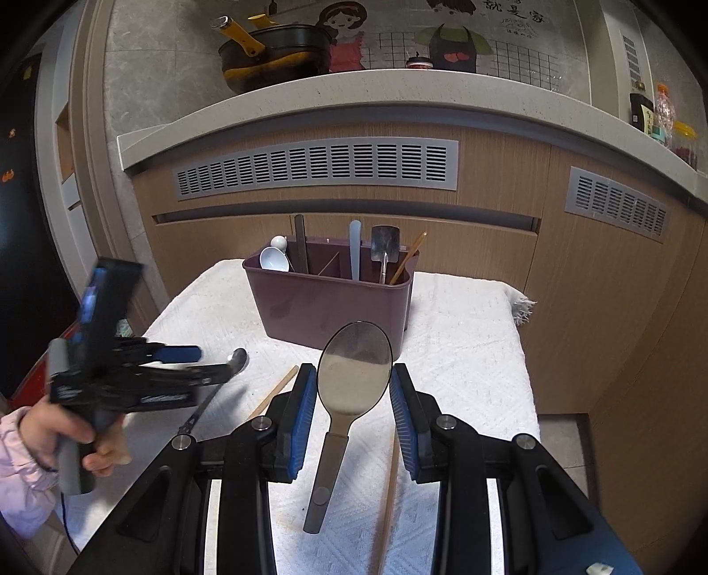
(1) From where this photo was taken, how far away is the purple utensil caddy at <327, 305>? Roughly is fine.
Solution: It's about 0.28 m away.
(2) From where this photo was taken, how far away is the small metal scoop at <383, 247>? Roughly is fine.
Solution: It's about 0.30 m away.
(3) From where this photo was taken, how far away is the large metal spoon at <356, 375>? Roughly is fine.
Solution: It's about 0.12 m away.
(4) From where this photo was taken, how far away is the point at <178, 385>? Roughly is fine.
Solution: It's about 0.16 m away.
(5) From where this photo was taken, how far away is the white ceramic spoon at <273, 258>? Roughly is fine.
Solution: It's about 0.32 m away.
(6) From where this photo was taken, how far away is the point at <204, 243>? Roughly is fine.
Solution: It's about 0.57 m away.
